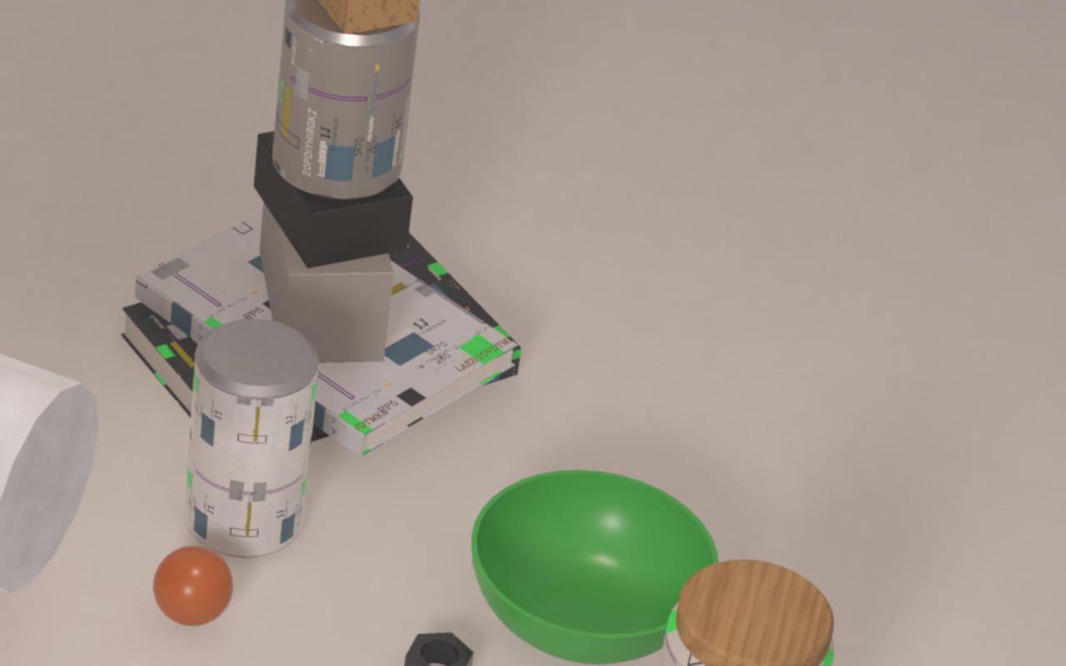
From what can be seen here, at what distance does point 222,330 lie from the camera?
1.756 metres

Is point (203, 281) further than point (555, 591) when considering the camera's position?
Yes

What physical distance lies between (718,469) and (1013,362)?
23.0cm

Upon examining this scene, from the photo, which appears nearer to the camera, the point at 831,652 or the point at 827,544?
the point at 831,652

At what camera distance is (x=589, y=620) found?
1.783 m

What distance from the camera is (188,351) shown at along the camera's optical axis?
1.899 metres

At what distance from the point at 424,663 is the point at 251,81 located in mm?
574

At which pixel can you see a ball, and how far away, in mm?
(192,585), 1721 mm

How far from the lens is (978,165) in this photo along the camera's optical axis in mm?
2188

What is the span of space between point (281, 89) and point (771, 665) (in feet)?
1.487

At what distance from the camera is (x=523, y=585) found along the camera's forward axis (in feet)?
5.894

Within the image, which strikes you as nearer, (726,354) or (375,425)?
(375,425)

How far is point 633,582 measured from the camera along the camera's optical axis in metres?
1.809

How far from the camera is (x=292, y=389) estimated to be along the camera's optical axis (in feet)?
5.670

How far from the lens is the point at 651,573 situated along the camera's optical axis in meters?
1.807

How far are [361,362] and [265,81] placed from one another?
34.6 cm

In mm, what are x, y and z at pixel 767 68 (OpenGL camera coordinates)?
(162, 182, -2251)

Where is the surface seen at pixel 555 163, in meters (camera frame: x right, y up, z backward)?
(0.014, 0.111, -2.131)
